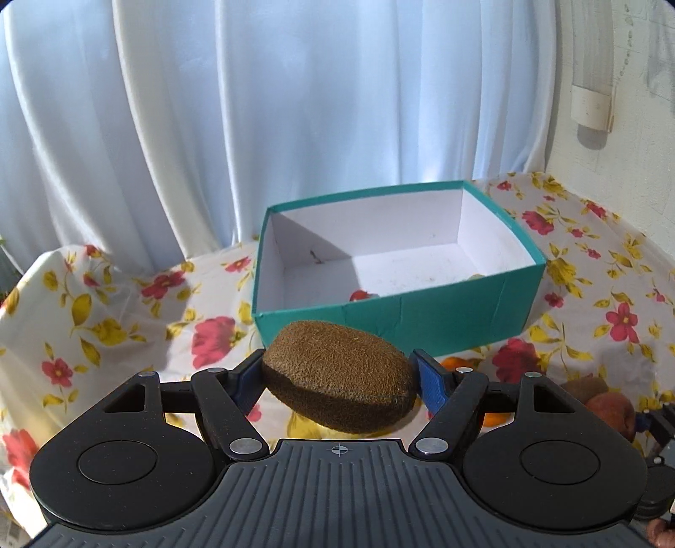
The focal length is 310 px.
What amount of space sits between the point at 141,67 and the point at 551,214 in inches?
29.69

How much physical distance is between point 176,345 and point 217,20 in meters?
0.445

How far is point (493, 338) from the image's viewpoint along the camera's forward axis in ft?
1.051

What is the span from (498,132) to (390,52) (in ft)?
0.994

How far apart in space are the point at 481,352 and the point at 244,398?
11.53 inches

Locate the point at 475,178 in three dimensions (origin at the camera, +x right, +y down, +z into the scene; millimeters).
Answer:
(310, -225, 637)

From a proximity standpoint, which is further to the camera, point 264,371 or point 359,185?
point 359,185

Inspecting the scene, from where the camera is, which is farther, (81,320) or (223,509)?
(81,320)

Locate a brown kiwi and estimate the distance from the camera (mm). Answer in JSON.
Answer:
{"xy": [341, 375], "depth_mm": 113}

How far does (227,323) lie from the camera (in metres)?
0.398

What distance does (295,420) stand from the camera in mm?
291

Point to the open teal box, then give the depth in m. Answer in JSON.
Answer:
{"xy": [396, 312], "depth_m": 0.269}

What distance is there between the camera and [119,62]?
0.983 feet

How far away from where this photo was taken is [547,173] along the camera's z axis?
657 millimetres

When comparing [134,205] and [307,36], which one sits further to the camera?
[134,205]

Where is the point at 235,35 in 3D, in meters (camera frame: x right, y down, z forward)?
(-0.139, -0.333, 0.319)

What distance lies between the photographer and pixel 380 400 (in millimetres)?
110

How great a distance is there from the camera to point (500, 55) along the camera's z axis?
43.8 cm

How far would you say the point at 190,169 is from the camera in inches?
16.94
